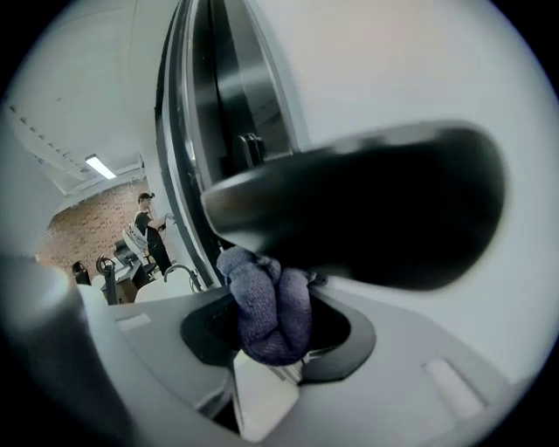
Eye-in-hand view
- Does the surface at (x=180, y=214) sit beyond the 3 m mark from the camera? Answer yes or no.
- No
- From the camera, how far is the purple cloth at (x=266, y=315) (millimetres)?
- It's roughly 70 mm from the lens.
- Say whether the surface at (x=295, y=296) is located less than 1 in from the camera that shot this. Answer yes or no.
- No
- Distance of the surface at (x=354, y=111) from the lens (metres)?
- 0.060 m from the camera.
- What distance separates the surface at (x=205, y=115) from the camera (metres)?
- Depth: 0.105 m.
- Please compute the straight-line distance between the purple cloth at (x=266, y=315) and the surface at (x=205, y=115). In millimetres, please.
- I get 185 mm.
